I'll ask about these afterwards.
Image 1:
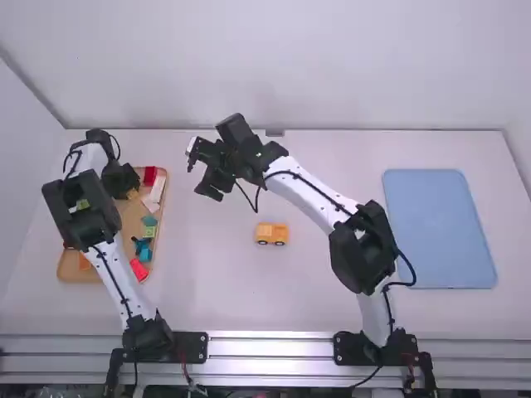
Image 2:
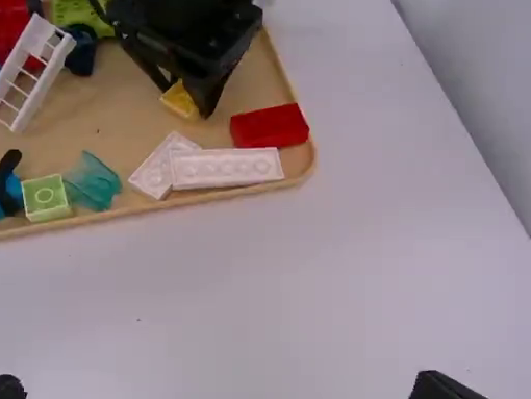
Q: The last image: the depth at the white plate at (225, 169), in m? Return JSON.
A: {"answer_m": 0.345}
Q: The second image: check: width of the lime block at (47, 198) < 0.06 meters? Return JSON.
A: {"answer": true}
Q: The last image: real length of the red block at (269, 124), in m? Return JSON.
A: {"answer_m": 0.068}
